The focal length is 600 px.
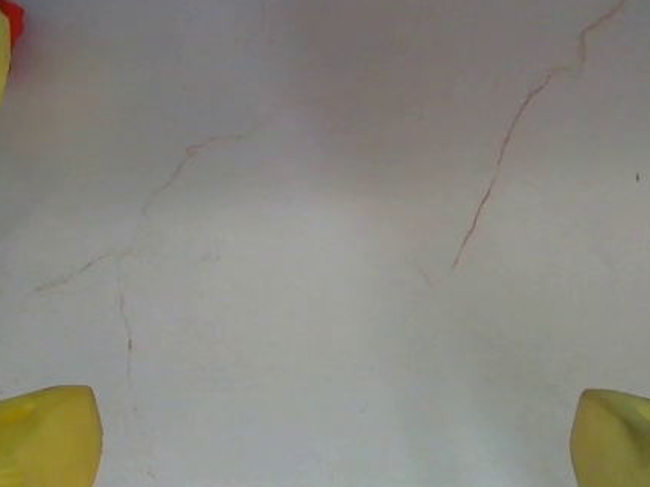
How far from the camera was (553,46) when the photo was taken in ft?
0.627

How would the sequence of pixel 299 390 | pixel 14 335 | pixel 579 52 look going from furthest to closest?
pixel 14 335, pixel 299 390, pixel 579 52

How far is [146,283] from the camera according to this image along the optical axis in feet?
0.733

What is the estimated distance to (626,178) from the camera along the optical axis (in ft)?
0.617

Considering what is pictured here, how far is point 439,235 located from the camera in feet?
0.659

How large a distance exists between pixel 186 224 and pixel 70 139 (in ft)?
0.192

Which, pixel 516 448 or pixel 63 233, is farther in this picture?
pixel 63 233

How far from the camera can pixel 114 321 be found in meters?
0.227

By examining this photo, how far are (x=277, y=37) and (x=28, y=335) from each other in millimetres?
149

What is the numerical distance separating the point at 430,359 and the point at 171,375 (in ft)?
0.308

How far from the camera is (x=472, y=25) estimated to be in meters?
0.196

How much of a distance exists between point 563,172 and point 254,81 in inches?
4.36

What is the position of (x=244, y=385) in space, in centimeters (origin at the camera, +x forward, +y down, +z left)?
(21.7, 5.0, 2.9)

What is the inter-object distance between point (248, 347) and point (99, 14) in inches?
5.47

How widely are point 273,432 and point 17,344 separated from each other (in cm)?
10.7

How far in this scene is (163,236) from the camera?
0.221 metres

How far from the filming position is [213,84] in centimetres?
21.6

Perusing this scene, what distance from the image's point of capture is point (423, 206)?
202 millimetres

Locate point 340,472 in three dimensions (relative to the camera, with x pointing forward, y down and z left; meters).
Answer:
(0.210, 0.078, -0.005)

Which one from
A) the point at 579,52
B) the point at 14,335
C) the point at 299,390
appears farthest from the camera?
the point at 14,335

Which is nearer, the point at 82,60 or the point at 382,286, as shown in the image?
the point at 382,286

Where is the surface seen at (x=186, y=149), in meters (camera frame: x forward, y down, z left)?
(0.219, -0.035, 0.051)

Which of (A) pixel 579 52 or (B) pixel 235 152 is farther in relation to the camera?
(B) pixel 235 152
